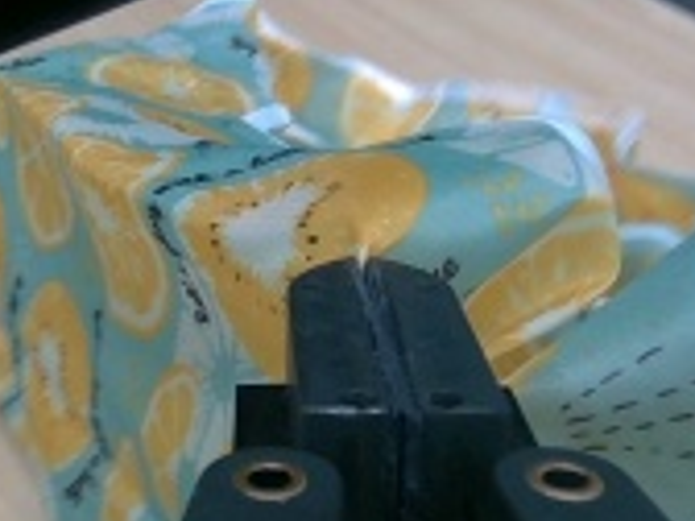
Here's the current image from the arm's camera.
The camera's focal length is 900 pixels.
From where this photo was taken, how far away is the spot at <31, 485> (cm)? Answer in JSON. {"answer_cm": 33.0}
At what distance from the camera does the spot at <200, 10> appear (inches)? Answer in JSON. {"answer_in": 21.8}
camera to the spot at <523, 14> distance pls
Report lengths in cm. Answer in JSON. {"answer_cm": 55.6}
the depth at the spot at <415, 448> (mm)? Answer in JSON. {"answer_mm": 81}
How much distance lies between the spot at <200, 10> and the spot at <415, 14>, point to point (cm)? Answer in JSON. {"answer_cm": 13.2}
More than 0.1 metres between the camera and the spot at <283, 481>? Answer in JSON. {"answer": false}
